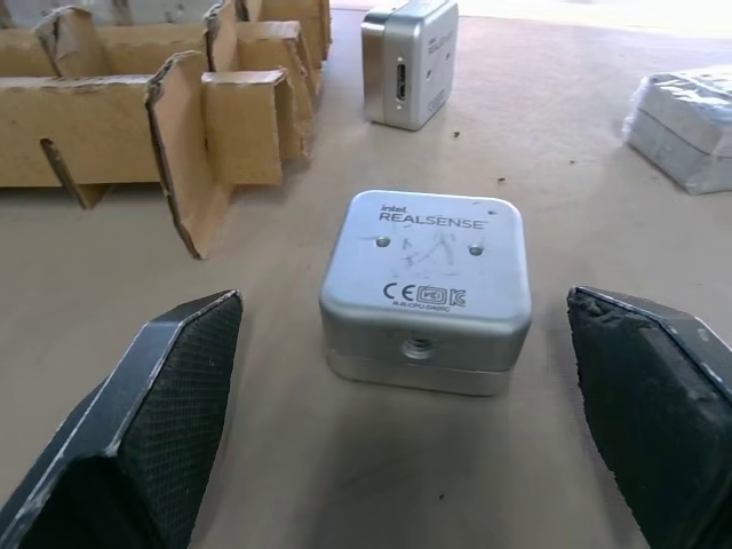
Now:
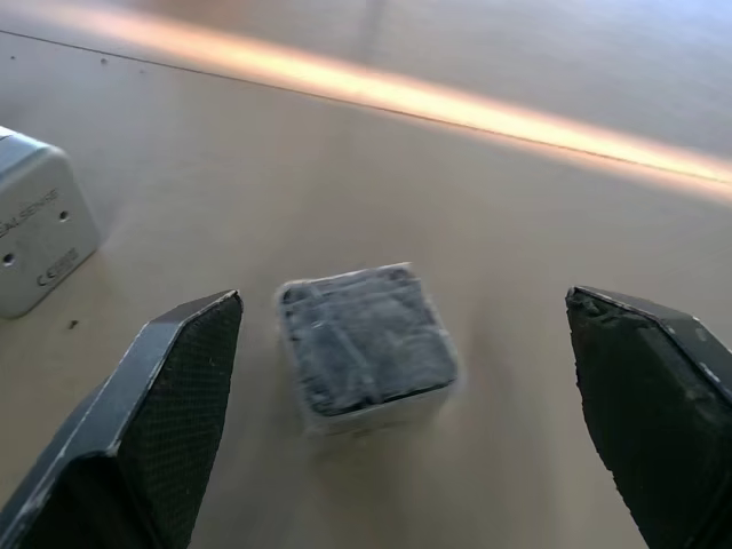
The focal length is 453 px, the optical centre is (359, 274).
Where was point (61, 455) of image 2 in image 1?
on the gripper
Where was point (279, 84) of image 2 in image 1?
out of view
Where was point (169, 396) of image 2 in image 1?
on the gripper
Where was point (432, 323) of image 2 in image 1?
moved
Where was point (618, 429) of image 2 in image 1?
on the gripper
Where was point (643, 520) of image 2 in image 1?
on the gripper
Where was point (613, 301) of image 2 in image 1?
on the gripper
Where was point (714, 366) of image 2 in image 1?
on the gripper
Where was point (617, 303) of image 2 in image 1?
on the gripper
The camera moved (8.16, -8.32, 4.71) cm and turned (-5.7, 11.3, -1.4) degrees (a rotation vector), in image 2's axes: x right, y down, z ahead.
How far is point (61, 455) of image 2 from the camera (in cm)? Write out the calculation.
In image 1: it moves with the camera, so can't triangulate
Depth by eye ≈ 5.5 cm
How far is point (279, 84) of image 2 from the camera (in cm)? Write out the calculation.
In image 1: out of view, so can't triangulate
Depth by eye ≈ 20.4 cm
